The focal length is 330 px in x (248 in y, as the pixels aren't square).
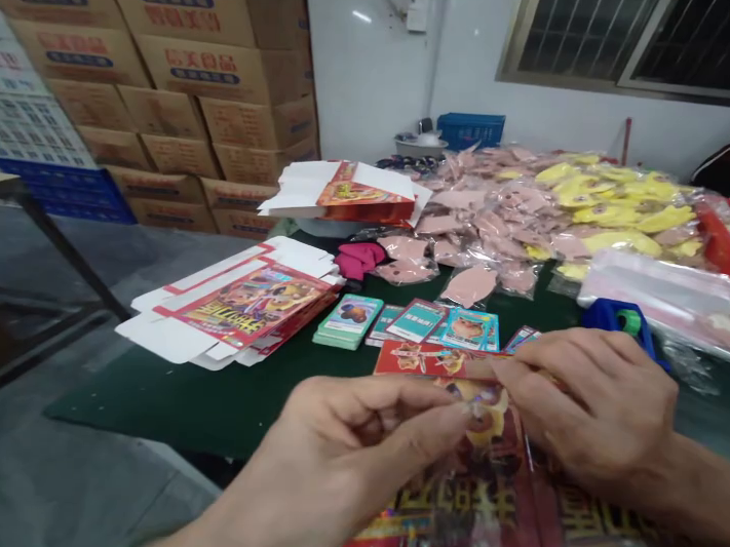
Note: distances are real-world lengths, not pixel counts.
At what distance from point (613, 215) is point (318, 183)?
68.4 cm

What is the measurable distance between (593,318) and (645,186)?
55.5 centimetres

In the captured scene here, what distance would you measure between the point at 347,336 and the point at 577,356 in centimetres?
31.3

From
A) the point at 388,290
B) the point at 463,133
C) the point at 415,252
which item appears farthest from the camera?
the point at 463,133

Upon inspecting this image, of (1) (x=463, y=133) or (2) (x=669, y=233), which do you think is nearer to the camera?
(2) (x=669, y=233)

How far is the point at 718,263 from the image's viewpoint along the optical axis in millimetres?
510

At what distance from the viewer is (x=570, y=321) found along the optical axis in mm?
518

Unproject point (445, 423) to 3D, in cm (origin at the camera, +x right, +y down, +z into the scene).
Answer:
(3.4, 8.3, 13.6)

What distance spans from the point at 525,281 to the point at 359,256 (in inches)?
12.02

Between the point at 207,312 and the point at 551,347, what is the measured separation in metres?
0.380

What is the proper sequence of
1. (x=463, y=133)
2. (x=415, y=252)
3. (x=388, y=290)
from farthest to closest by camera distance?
(x=463, y=133) > (x=415, y=252) > (x=388, y=290)

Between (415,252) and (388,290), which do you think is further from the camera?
(415,252)

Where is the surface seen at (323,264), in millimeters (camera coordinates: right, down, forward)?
(-58, -19, 509)

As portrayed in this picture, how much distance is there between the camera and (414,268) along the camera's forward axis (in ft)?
1.910

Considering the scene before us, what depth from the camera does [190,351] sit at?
1.230 feet

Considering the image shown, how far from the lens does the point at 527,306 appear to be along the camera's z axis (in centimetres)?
52.4

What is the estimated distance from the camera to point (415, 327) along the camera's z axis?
1.410ft

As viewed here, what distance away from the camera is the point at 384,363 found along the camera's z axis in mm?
251

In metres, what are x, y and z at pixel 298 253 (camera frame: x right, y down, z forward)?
(-0.098, -0.043, 0.528)

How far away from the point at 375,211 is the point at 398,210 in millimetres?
41

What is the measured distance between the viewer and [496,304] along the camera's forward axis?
52.8 centimetres

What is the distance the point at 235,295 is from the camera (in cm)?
44.3
